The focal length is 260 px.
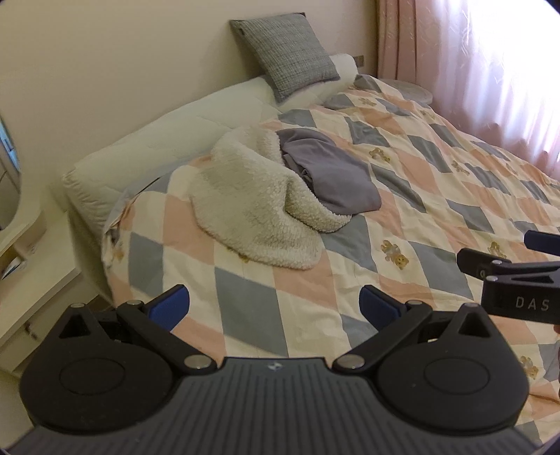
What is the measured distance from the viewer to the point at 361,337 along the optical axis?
465mm

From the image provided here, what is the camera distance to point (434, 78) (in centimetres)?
136.5

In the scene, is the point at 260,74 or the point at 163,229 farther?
the point at 260,74

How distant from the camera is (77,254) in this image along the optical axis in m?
0.626

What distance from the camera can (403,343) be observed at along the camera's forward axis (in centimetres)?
6.8

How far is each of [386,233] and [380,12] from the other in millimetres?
1723

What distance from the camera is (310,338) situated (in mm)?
475

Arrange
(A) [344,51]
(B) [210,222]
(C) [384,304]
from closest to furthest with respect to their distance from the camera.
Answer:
(C) [384,304] < (B) [210,222] < (A) [344,51]

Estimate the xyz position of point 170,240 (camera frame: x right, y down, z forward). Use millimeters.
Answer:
(-245, 39, 587)

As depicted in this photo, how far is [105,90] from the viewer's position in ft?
2.206

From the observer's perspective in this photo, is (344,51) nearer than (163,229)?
No

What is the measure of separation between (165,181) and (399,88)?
5.252 feet

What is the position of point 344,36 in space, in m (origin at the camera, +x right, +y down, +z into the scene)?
(0.445, -1.191, 1.315)

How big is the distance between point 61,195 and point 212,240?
654 mm

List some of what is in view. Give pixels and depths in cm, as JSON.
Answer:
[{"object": "crumpled cream fleece garment", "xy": [252, 200], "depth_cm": 57.0}]

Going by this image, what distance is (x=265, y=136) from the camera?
0.752m

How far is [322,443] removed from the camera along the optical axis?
0.035 metres

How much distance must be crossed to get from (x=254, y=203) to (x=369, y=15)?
1797mm
